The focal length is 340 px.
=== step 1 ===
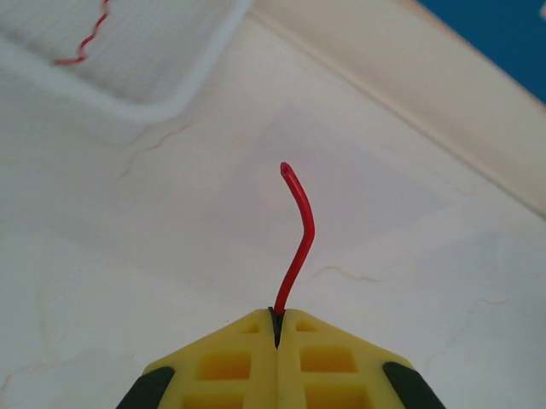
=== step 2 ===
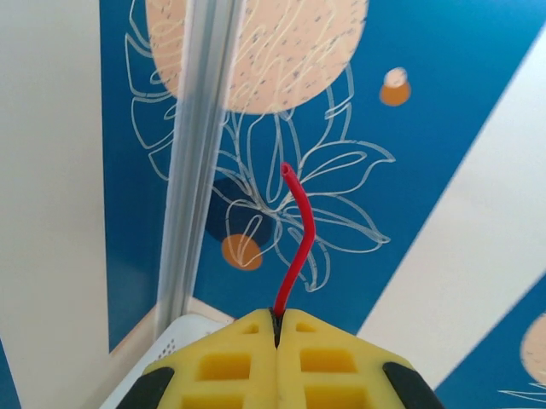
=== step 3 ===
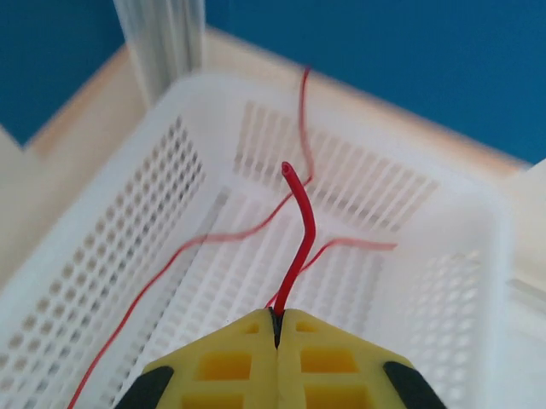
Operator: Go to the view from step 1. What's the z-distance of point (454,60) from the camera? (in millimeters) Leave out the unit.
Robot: 463
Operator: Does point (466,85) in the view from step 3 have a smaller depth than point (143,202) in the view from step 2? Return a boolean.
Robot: true
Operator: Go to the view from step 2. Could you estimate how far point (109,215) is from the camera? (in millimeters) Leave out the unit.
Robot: 320
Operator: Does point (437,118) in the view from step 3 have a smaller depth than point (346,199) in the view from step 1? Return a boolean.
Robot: true
